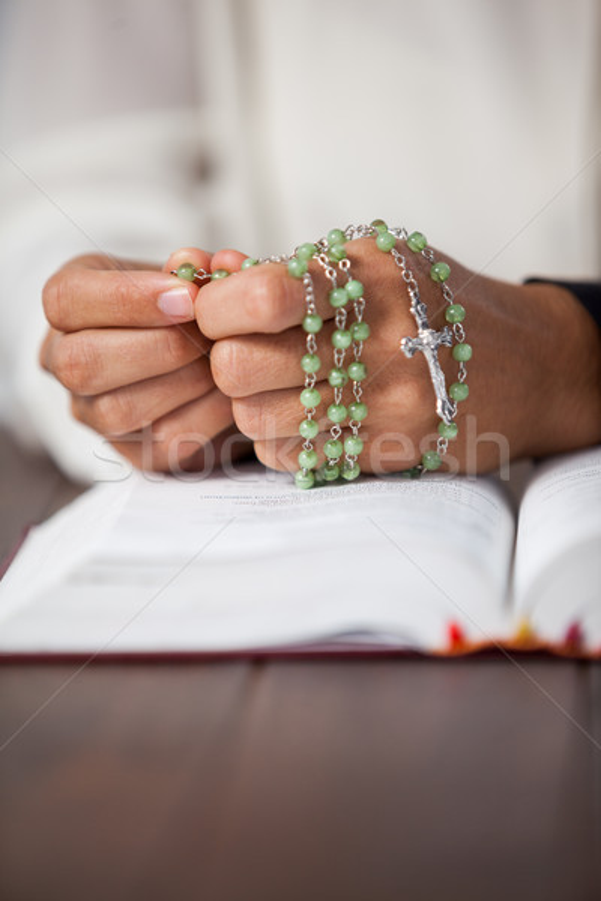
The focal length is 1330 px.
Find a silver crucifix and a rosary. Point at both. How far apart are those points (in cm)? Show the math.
Silver crucifix: pixel (430, 355), depth ~ 41.1 cm
Rosary: pixel (355, 340), depth ~ 41.0 cm
Offset across the image ~ 2.4 cm
Depth offset = 41.1 - 41.0 = 0.1 cm
Total distance = sqrt(offset across the image**2 + depth offset**2) = sqrt(2.4**2 + 0.1**2) = 2.4 cm
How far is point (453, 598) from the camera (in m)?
0.350
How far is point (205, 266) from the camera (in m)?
0.427
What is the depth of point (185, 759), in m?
0.315
